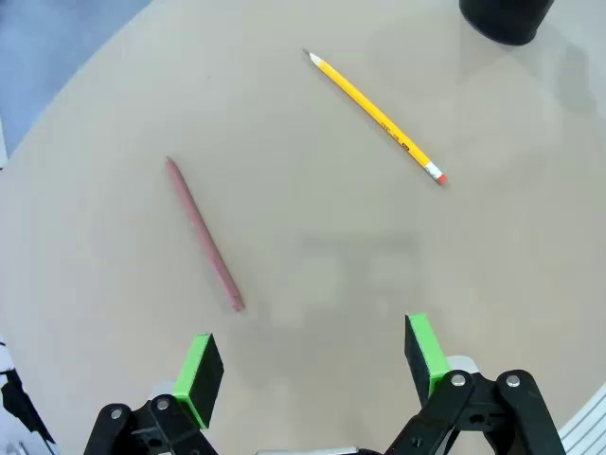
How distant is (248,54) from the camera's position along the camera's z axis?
280 mm

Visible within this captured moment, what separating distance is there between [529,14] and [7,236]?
0.601m

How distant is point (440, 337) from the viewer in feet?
0.760

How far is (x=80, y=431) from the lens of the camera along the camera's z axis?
0.901ft

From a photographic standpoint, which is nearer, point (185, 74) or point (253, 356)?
point (253, 356)

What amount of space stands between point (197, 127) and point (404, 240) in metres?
0.196

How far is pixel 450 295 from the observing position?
23.4 cm

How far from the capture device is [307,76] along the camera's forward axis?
268mm

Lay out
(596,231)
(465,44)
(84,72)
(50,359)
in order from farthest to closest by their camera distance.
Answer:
(84,72)
(50,359)
(465,44)
(596,231)

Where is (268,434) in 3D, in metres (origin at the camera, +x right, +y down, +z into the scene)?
(-0.030, 0.162, 0.245)

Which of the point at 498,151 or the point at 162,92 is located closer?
the point at 498,151

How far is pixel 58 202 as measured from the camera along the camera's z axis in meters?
0.303

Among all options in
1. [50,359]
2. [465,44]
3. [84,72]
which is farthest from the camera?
[84,72]

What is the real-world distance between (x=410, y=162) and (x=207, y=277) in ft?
0.593

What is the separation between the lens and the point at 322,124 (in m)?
0.262

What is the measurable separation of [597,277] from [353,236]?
0.708 ft

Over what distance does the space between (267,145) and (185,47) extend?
148mm

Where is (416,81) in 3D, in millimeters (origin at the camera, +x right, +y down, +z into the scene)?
(90, -124, 253)

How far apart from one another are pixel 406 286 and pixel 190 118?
22.9 cm

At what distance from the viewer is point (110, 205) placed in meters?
0.289

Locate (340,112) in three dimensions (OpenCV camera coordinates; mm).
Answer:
(28, -97, 260)

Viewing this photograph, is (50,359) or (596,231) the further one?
(50,359)

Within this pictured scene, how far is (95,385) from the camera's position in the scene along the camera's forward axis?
10.83 inches
